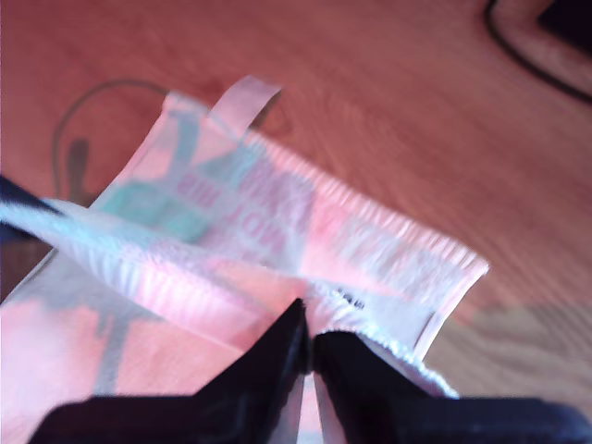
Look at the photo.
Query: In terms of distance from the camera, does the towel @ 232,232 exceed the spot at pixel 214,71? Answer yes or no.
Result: No.
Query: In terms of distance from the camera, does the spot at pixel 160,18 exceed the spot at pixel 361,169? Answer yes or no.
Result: Yes.
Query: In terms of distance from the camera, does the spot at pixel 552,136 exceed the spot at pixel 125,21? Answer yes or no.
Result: No.
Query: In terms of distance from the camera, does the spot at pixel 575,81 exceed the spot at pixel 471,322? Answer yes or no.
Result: Yes.
